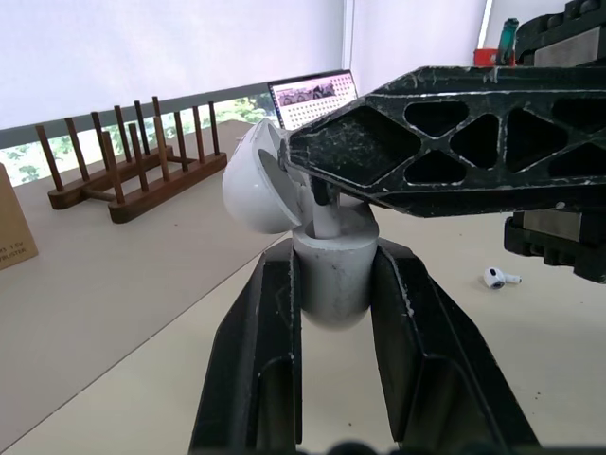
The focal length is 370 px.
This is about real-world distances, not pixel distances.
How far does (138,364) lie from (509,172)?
8.96 inches

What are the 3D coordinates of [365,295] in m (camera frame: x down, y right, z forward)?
(0.016, 0.014, 0.087)

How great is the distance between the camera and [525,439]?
53 millimetres

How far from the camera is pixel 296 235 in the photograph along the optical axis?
82mm

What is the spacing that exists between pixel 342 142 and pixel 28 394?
23.2cm

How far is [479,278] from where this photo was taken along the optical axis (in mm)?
296

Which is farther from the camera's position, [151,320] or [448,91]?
[151,320]

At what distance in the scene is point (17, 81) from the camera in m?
0.574

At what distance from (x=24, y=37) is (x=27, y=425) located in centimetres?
62.0

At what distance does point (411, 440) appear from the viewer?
0.069m

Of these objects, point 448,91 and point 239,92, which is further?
point 239,92

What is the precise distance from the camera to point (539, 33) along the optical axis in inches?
3.82

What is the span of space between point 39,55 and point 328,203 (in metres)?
0.720

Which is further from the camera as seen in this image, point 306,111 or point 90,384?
point 306,111

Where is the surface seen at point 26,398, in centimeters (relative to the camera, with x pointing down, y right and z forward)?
(9.3, -15.0, 20.0)

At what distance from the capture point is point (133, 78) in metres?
0.724

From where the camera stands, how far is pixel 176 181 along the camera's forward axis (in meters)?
0.448
